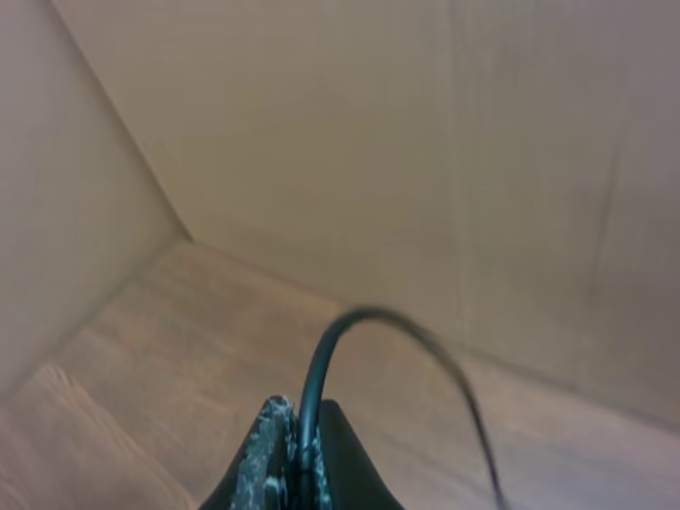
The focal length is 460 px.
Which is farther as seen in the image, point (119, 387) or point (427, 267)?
point (119, 387)

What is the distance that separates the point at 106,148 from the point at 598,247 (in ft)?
2.897

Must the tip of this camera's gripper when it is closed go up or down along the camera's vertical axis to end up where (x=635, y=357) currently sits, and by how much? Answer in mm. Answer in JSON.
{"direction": "down", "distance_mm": 75}

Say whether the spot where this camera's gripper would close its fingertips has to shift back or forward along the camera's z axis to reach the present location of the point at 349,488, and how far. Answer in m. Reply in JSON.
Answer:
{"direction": "back", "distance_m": 0.035}

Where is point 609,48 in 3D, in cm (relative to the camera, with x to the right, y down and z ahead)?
(18.4, -14.1, 32.2)

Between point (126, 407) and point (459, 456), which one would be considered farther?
point (126, 407)

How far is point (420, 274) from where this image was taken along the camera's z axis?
0.626 meters

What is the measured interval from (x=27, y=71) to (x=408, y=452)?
2.855 ft

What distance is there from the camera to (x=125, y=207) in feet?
3.209

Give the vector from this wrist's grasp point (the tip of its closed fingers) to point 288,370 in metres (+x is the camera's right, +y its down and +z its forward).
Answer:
(-0.079, 0.152, 0.644)

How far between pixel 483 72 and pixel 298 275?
1.778 ft

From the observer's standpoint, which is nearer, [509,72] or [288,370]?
[509,72]

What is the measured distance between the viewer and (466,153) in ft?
1.474

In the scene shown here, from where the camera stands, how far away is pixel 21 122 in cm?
77.5

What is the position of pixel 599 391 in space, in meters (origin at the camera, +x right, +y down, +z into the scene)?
(0.314, 0.166, 0.573)

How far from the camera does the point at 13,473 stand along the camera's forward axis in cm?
72.7

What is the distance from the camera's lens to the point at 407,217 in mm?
563

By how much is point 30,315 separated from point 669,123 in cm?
103.1

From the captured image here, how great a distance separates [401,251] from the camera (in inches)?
24.31

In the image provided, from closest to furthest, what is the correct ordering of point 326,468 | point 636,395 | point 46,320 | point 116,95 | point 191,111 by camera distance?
point 326,468 → point 636,395 → point 191,111 → point 116,95 → point 46,320

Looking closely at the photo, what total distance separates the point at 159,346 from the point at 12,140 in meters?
0.451

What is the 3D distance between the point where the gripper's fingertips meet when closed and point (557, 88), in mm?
355

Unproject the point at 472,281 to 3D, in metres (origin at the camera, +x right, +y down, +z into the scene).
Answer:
(0.161, 0.032, 0.573)

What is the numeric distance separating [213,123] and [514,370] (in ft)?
1.819

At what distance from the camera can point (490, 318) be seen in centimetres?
60.0

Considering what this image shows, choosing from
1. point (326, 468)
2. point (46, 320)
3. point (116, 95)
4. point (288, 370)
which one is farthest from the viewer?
point (46, 320)

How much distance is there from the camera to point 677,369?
0.479 meters
